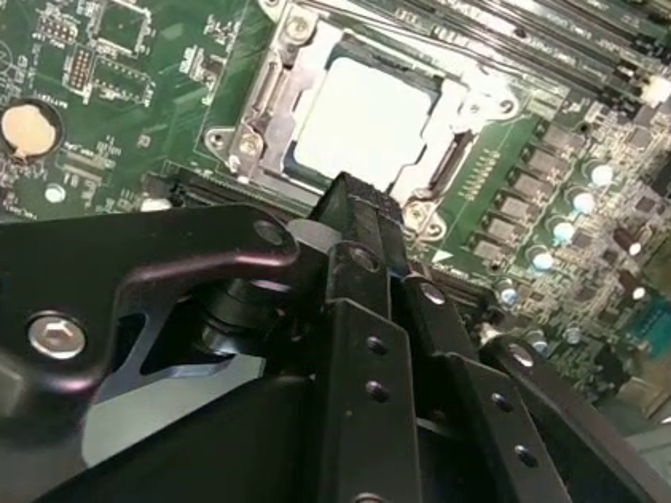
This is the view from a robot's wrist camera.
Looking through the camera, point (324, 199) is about 17.0 cm away.
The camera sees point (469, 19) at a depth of 22.3 cm.
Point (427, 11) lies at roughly 22.1 cm from the camera.
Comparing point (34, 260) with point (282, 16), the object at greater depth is point (282, 16).
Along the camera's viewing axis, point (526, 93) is 23.7 cm out.
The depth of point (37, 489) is 6.5 cm.
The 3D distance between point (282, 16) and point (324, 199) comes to 8.5 cm.
